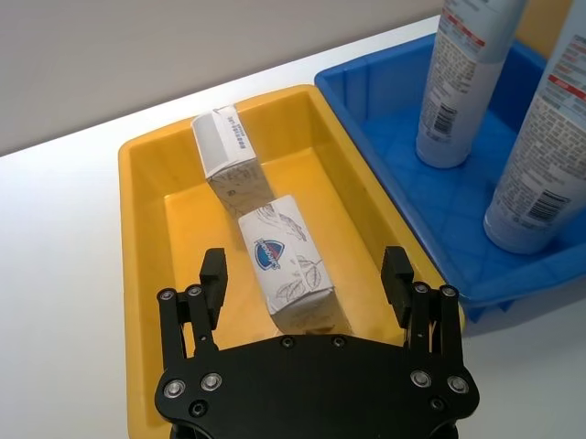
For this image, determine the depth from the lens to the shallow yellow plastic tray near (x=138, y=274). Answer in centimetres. 23.5 cm
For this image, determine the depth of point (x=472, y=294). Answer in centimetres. 19.6 cm
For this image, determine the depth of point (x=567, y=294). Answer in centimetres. 25.8 cm
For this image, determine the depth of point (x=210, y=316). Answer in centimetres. 14.5 cm
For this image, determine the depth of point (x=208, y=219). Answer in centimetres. 33.5 cm
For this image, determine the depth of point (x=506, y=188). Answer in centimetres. 25.2 cm
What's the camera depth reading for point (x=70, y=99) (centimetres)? 39.1 cm
